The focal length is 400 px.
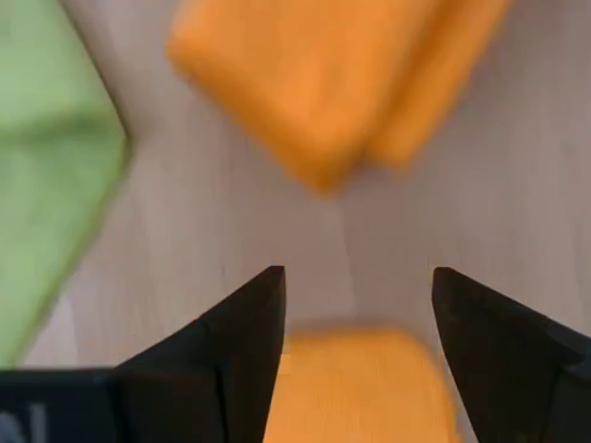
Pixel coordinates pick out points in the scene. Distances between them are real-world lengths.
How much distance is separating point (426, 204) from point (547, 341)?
10.6 centimetres

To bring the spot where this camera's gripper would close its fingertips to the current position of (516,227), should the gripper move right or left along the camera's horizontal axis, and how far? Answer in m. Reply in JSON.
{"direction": "right", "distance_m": 0.070}

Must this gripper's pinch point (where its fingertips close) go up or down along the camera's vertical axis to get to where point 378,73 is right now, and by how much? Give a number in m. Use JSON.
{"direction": "up", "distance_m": 0.070}

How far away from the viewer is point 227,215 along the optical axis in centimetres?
18.3

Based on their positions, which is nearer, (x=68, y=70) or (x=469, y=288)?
(x=469, y=288)

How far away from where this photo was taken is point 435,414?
0.164m

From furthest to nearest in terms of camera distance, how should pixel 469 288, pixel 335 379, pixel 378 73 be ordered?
pixel 335 379, pixel 378 73, pixel 469 288

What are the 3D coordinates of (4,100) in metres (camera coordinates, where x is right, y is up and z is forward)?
(-0.133, 0.055, 0.194)

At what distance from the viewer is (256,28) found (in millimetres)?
143

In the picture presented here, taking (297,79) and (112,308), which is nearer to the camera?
(297,79)

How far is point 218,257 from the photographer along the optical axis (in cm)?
18.5

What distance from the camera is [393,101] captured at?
0.139m

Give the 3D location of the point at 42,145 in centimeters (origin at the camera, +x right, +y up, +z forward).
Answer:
(-11.8, 3.6, 19.8)

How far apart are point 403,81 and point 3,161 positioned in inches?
7.53

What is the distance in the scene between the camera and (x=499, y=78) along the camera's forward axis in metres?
0.154

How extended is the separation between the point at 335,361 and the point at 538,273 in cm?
9.2

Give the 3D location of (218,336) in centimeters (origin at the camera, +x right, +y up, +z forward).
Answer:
(-1.3, -2.0, 7.0)

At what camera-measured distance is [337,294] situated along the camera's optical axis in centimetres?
17.4

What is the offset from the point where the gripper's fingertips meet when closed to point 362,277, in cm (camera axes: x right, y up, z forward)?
(0.9, -0.5, 6.4)

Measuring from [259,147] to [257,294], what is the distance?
10.3 cm

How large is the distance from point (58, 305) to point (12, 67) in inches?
4.42

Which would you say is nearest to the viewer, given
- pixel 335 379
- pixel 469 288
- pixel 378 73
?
pixel 469 288

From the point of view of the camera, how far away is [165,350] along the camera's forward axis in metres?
0.066

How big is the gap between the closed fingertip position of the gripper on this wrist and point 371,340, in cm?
6.9

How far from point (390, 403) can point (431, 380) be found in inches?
0.80

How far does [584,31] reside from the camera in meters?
0.146
